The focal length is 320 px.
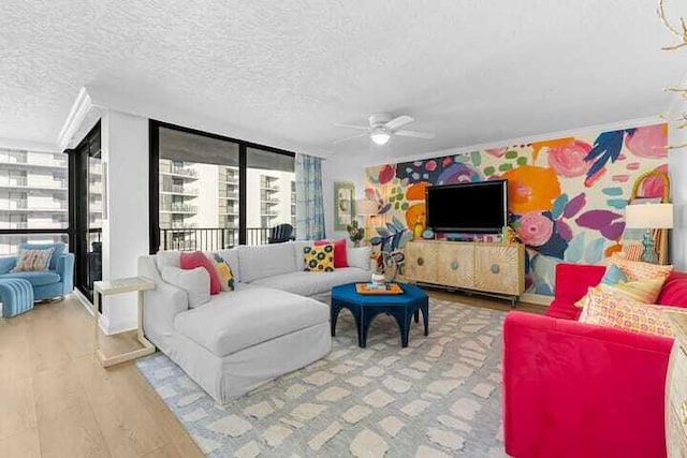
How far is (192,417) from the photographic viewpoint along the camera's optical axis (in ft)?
5.99

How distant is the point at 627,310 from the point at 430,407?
1.16 metres

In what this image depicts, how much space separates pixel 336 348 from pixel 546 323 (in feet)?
6.02

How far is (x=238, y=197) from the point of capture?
4.28 metres

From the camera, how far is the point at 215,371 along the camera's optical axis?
1.98 metres

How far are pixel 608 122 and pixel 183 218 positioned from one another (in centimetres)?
535

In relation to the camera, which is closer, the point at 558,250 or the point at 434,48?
the point at 434,48

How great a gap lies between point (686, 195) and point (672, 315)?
2.91 metres

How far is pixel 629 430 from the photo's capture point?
1.18m

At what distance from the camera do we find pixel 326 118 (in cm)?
359

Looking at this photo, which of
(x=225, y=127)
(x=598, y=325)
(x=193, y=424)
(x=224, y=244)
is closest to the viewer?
(x=598, y=325)

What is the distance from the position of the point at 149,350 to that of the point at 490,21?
3458mm

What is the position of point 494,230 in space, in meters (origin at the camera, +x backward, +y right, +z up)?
(-4.54, 2.16, -0.02)

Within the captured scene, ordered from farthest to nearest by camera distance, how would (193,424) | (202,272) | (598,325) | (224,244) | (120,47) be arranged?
(224,244), (202,272), (120,47), (193,424), (598,325)

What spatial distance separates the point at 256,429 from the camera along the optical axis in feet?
5.65

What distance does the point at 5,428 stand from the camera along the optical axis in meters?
1.74

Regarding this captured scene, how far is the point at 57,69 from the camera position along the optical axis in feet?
7.94

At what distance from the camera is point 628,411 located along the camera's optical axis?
1.18m

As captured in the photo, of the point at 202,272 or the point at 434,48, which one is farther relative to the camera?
the point at 202,272

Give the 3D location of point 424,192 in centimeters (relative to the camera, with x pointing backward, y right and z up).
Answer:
(-538, 137, 62)

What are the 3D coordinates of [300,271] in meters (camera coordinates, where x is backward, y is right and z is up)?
(-4.12, -0.56, -0.56)

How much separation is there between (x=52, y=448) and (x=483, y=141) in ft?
16.8
